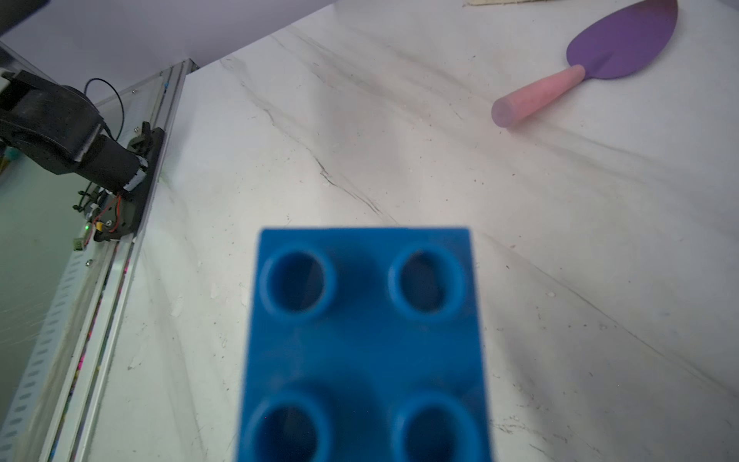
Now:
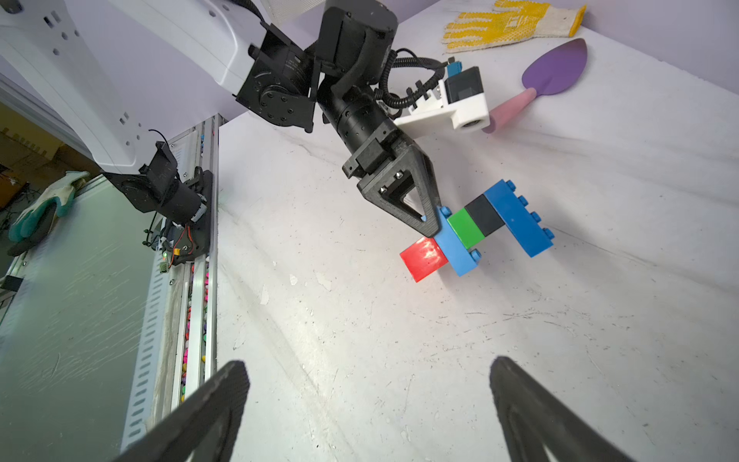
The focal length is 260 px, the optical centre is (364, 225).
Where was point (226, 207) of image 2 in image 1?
[167, 178]
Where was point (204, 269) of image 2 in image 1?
[128, 252]
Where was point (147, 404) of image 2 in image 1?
[26, 414]
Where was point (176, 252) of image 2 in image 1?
[98, 226]
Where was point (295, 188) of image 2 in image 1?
[245, 166]
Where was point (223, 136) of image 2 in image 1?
[186, 87]
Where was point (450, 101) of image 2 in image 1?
moved
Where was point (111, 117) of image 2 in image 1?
moved
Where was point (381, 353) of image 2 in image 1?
hidden
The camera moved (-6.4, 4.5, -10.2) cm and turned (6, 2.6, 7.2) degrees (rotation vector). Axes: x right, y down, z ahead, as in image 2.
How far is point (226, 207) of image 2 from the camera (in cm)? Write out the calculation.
Match in image 1: (167, 178)
Lens distortion: small
Corrected for the turn = (167, 178) rotated by (-6, -2.6, -7.2) degrees = (147, 231)
Shift in x = 147 - 226 = -79 px
Pixels from centre = 147 - 364 = -217 px
Depth = (focal length * move right - pixels from centre * move ahead) / shift = (260 * (-6.4) - (-217) * (-10.2)) / (-79) = (-1664 - 2213.4) / (-79) = -3877.4 / (-79) = 49.1 cm
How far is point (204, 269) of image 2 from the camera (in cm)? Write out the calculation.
Match in image 1: (128, 252)
Lens distortion: small
Corrected for the turn = (128, 252) rotated by (-6, -2.6, -7.2) degrees = (107, 314)
Shift in x = 107 - 204 = -97 px
Pixels from centre = 107 - 364 = -257 px
Depth = (focal length * move right - pixels from centre * move ahead) / shift = (260 * (-6.4) - (-257) * (-10.2)) / (-97) = (-1664 - 2621.4) / (-97) = -4285.4 / (-97) = 44.2 cm
